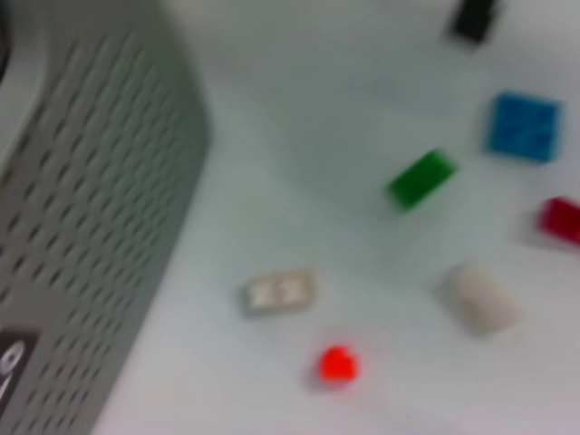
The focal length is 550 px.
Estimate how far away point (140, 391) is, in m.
0.27
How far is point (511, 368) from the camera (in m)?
0.26
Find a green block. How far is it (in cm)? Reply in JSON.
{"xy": [433, 168], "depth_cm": 28.7}
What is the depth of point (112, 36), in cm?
19.2
